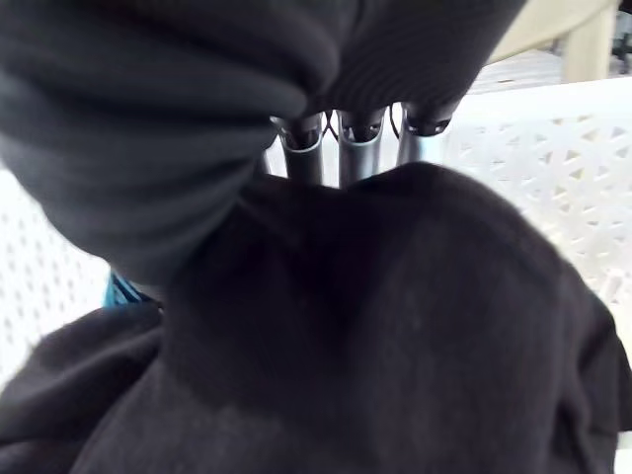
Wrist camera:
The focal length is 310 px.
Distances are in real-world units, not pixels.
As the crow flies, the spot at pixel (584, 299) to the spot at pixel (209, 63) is 12 centimeters.
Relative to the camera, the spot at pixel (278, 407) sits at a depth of 7 centimeters.
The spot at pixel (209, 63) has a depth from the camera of 5 centimeters.
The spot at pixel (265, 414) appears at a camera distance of 7 centimeters.
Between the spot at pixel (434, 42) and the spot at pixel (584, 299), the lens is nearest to the spot at pixel (434, 42).
